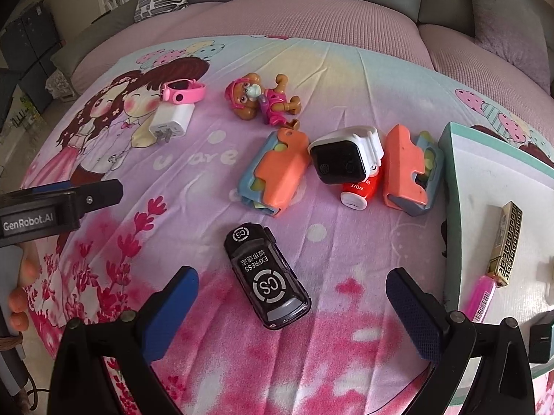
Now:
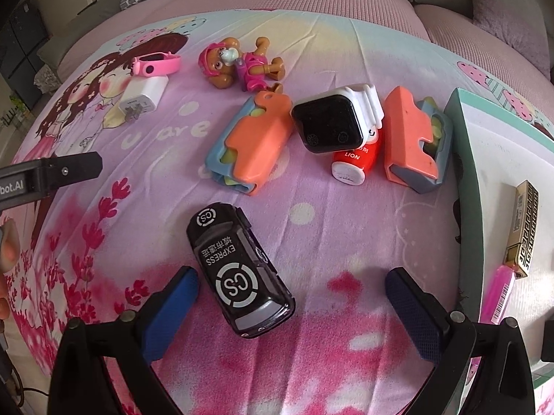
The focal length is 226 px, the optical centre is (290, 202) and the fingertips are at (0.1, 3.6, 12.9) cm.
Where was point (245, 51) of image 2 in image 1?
[266, 87]
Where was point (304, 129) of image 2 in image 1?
[318, 161]
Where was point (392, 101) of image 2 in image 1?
[391, 138]
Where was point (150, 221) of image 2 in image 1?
[187, 235]
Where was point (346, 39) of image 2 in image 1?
[354, 72]
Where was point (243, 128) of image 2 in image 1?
[269, 162]
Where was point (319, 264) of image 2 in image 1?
[329, 272]
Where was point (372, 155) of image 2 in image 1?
[374, 185]
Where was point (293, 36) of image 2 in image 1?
[307, 69]
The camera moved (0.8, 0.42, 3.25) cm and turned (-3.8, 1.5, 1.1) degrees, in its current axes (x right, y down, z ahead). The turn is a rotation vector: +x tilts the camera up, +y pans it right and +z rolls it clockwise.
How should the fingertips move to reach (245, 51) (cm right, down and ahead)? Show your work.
In image 1: (266, 87)
Lens distortion: too large to triangulate
Depth ~ 19.4 cm
Right of the camera ~ -4.7 cm
Down from the camera ~ -15.7 cm
From the fingertips = (right, down, depth) - fingertips = (-4.7, -15.7, 19.4) - (0.1, 3.6, 12.9) = (-4.8, -19.3, 6.5) cm
Would closing now pinch that exact spot? no
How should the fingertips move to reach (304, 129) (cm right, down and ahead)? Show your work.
In image 1: (318, 161)
Lens distortion: too large to triangulate
Depth ~ 11.8 cm
Right of the camera ~ 0.8 cm
Down from the camera ~ -4.0 cm
From the fingertips = (right, down, depth) - fingertips = (0.8, -4.0, 11.8) - (0.1, 3.6, 12.9) = (0.7, -7.6, -1.1) cm
Would closing now pinch that exact spot? no
